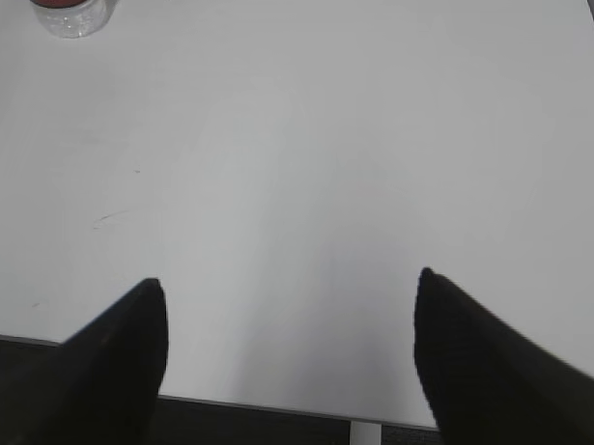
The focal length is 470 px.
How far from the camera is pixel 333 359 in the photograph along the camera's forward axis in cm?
32.0

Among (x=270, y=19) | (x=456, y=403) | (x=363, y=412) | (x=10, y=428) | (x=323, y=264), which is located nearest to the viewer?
(x=10, y=428)

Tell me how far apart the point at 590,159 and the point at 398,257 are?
20.4 centimetres

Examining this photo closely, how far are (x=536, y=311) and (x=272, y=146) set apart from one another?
0.24 meters

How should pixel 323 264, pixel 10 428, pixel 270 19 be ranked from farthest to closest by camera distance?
pixel 270 19 > pixel 323 264 > pixel 10 428

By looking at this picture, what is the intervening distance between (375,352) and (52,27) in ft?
1.33

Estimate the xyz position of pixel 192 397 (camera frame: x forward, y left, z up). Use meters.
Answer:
(0.303, 0.066, -0.110)

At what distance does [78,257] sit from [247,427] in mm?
168

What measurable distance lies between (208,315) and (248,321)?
0.093ft

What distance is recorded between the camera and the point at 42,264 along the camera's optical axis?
34.0cm

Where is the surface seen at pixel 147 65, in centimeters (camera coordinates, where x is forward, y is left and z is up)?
(44.1, 14.0, 14.7)

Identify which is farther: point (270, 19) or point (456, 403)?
point (270, 19)

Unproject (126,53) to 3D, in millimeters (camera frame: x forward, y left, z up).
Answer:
(447, 162, 160)

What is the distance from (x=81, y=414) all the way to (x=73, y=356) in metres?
0.01

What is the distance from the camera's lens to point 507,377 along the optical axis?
77 millimetres

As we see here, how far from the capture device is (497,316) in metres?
0.34

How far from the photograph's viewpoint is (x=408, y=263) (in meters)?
0.36

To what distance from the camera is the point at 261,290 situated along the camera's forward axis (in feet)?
1.12

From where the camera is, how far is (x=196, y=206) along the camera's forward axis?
37.0 centimetres

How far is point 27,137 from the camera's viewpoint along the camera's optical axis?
1.288 feet

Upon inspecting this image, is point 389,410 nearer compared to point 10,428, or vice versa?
point 10,428

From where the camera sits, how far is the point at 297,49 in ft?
1.52

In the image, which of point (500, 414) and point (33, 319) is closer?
point (500, 414)
